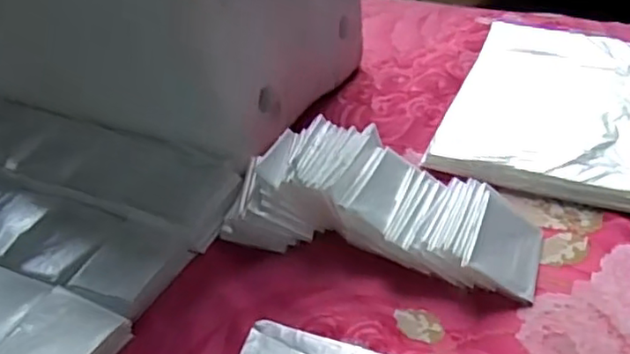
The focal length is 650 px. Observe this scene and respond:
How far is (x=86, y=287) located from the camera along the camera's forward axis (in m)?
0.54

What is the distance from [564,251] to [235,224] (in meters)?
0.29

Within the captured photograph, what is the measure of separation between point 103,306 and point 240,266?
112 mm

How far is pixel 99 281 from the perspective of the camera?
54.7 centimetres

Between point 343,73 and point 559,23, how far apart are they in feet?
1.04

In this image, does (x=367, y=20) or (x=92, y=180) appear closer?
(x=92, y=180)

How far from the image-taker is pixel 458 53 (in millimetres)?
813

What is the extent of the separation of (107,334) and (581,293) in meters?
0.37

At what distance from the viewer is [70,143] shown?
2.179 feet

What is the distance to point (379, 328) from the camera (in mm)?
500

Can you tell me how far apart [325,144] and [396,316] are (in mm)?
179

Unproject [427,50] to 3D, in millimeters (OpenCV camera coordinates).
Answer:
(145, -162, 833)

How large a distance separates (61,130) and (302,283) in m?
0.31

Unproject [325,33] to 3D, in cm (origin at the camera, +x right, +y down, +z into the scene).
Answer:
(1.2, -15.7, 72.0)

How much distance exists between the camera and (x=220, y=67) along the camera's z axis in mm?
572

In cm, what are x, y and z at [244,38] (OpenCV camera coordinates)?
(-6.1, -12.2, 58.8)

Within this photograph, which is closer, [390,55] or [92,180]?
[92,180]

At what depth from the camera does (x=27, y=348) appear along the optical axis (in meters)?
0.49

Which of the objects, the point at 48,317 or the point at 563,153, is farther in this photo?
the point at 563,153

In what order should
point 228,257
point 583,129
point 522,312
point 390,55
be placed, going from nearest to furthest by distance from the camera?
point 522,312 → point 228,257 → point 583,129 → point 390,55

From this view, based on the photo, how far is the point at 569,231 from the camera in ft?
1.83

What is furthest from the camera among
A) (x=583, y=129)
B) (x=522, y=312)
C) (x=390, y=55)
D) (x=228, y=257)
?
(x=390, y=55)

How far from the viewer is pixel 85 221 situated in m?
0.59
